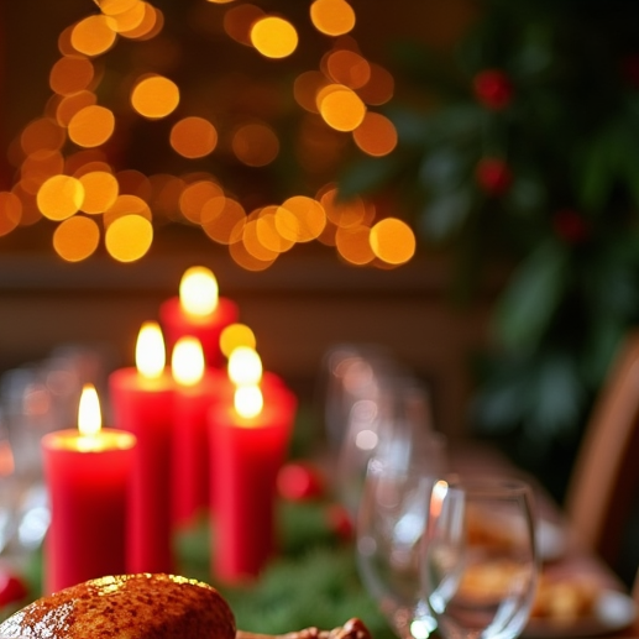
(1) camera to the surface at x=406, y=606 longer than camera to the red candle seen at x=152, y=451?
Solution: no
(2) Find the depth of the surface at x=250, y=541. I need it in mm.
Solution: 2687mm
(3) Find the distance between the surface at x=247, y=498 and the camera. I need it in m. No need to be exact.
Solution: 2.68m
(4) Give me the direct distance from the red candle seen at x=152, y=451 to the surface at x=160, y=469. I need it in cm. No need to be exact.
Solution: 3cm
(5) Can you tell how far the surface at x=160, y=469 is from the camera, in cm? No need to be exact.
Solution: 264cm
